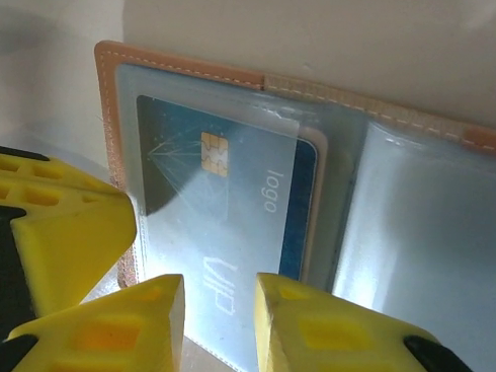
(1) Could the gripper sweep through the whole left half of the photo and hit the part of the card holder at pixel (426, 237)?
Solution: no
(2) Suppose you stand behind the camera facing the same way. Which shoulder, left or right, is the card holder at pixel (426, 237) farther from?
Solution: left
